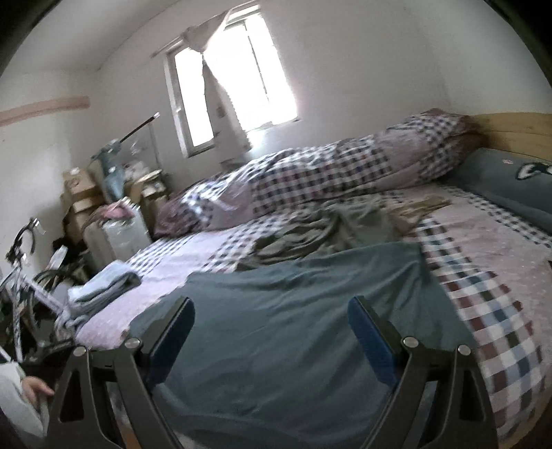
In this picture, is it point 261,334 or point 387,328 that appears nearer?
point 387,328

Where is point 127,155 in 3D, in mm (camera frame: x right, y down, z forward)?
(-1342, -776, 1521)

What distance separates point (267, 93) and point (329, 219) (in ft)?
4.326

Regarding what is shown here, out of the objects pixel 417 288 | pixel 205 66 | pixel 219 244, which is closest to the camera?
pixel 417 288

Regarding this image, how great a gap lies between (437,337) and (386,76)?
1562 millimetres

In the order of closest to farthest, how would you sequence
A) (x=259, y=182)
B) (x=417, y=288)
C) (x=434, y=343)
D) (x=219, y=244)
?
(x=434, y=343)
(x=417, y=288)
(x=219, y=244)
(x=259, y=182)

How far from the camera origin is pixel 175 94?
1404mm

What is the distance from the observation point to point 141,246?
133.7 cm

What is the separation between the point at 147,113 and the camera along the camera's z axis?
1454mm

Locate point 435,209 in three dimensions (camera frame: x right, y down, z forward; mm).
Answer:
(530, -98, 539)

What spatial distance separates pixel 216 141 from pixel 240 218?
2.522 feet

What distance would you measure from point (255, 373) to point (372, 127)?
146.1 centimetres

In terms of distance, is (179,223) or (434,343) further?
(179,223)

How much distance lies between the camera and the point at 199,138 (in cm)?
155.1

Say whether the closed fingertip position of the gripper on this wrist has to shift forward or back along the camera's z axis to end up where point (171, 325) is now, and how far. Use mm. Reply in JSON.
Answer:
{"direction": "back", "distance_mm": 50}

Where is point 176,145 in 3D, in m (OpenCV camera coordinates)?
(-0.817, -0.793, 1.548)

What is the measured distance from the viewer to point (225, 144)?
4.451 ft

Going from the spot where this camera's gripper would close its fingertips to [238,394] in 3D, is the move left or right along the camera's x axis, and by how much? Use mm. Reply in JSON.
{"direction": "left", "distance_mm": 39}

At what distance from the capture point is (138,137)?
1.450 metres

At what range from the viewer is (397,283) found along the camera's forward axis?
27.2 centimetres

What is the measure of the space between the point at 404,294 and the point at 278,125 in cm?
138.1

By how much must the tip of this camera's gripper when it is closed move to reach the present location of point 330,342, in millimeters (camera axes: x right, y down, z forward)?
(66, 82, 89)

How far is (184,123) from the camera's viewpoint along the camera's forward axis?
150.7 cm

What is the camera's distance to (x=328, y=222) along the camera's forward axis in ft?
1.871

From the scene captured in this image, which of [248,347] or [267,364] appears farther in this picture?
[248,347]

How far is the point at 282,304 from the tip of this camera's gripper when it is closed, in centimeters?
19.5

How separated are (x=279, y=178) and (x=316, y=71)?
0.922 meters
